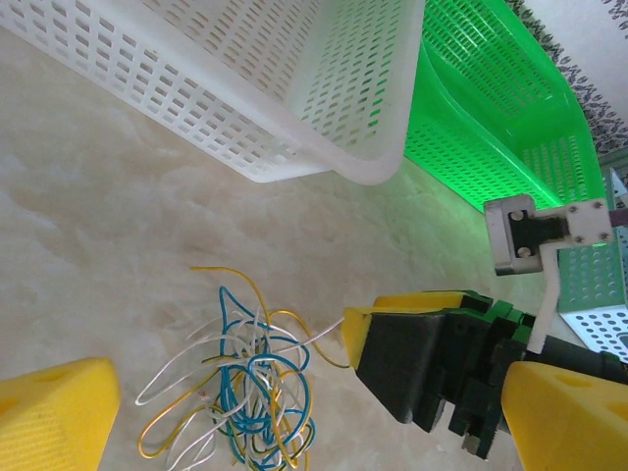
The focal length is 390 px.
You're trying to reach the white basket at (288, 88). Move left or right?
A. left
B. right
A

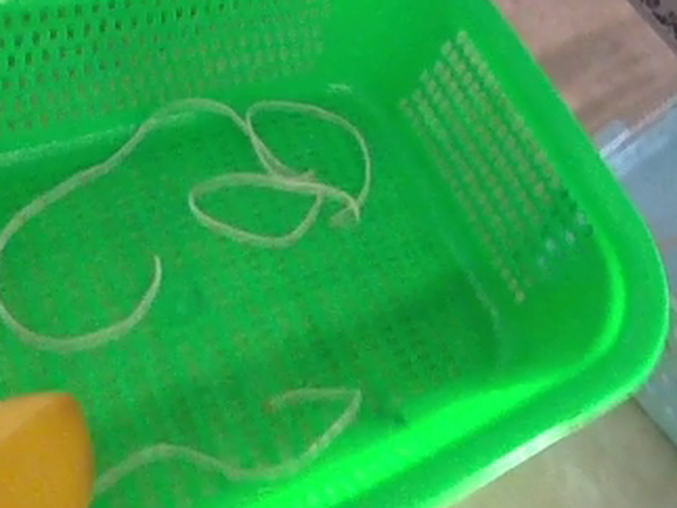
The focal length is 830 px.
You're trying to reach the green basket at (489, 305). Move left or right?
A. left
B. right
B

